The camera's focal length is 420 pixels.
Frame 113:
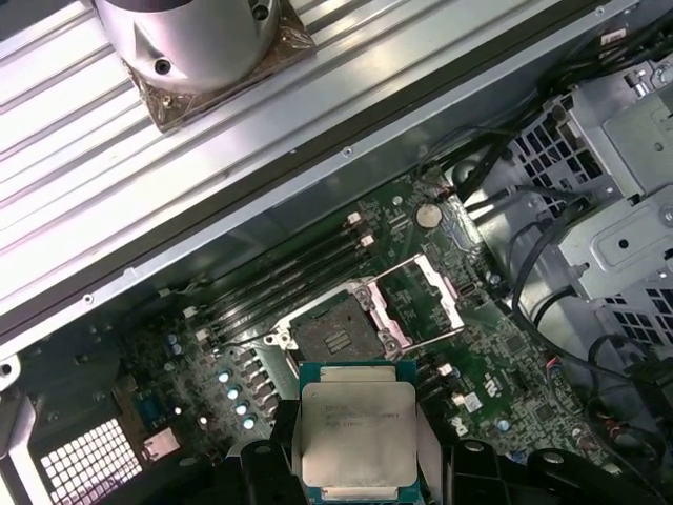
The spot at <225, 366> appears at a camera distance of 33.4 cm.
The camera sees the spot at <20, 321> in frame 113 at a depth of 19.0 cm.
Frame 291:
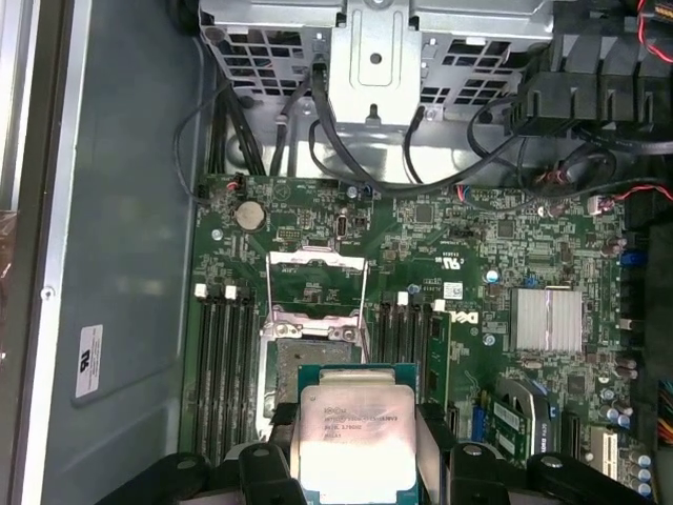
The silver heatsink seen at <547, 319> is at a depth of 27.9 cm.
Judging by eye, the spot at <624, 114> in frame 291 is 22.3 cm from the camera.
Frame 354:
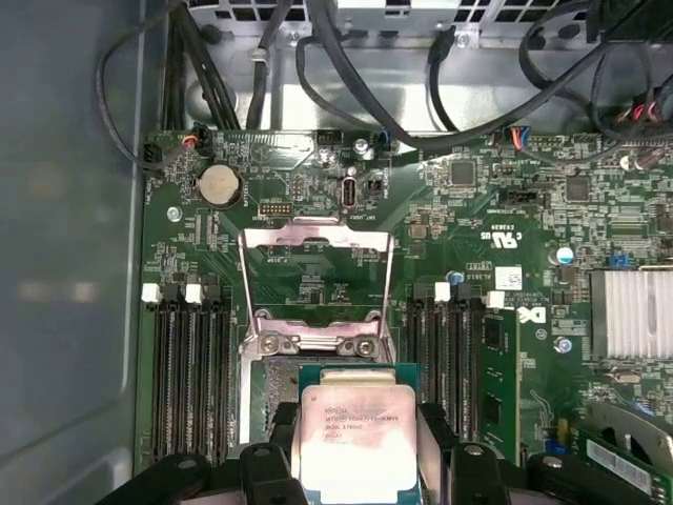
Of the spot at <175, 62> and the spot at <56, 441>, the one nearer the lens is the spot at <56, 441>.
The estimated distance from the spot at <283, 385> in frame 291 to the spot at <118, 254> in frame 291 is 14.3 cm.
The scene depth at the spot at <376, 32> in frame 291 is 22.1 cm.
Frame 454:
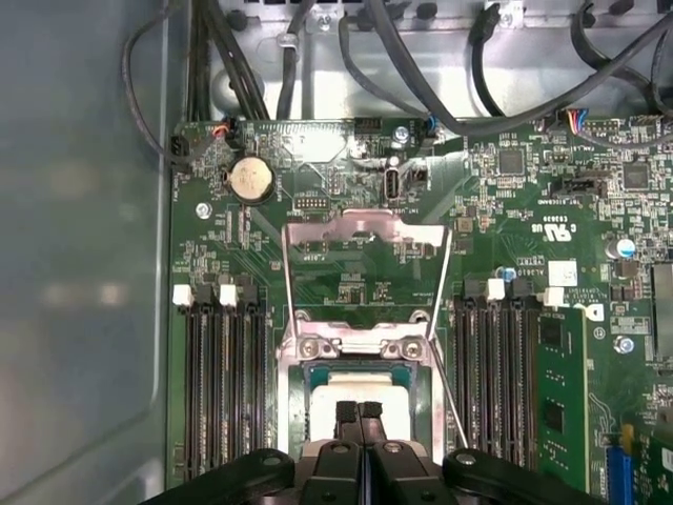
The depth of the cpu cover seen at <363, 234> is 19.3 cm.
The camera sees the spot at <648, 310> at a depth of 19.0 cm.
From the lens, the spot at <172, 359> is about 19.3 cm away.
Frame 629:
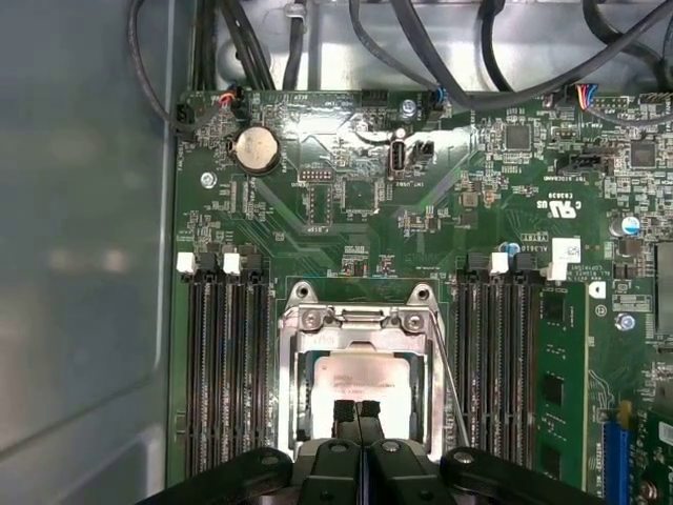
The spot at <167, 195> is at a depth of 19.5 cm.
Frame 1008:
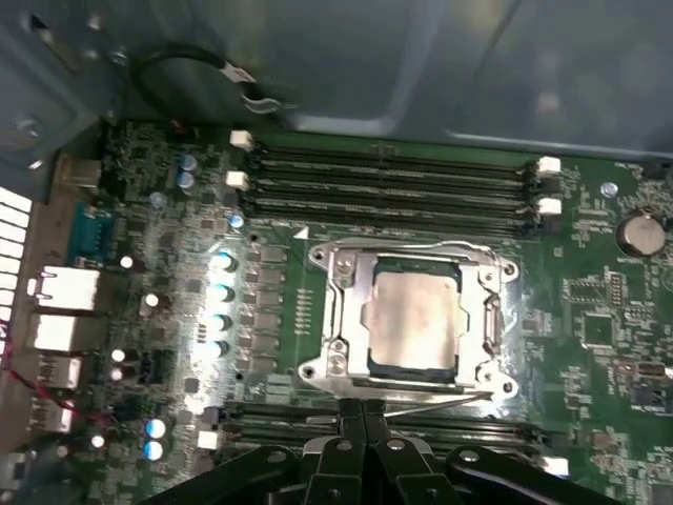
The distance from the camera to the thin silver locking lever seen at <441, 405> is 19.2 cm.
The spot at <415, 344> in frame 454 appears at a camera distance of 18.6 cm.
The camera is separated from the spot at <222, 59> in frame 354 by 23.5 cm.
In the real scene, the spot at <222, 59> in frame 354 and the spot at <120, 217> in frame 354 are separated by 10.8 cm, point to point.
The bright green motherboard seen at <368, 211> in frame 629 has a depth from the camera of 19.6 cm.
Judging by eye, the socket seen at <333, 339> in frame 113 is 33.2 cm from the camera.
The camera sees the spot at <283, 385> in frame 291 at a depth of 28.6 cm.
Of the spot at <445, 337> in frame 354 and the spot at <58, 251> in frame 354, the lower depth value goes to the spot at <58, 251> in frame 354.
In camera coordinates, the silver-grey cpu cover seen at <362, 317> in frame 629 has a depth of 18.8 cm.
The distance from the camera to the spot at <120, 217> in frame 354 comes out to 19.6 cm.
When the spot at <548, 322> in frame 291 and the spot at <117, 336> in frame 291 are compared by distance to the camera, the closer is the spot at <117, 336> in frame 291.
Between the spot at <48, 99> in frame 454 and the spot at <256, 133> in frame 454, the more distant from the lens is the spot at <256, 133> in frame 454.
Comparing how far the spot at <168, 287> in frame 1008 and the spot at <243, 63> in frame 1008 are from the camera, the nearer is the spot at <243, 63> in frame 1008.
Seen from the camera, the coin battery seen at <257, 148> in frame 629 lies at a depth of 19.3 cm.
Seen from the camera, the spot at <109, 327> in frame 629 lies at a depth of 15.2 cm.
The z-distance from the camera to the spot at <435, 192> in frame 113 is 34.0 cm.
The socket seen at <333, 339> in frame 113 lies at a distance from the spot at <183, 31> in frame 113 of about 25.7 cm.
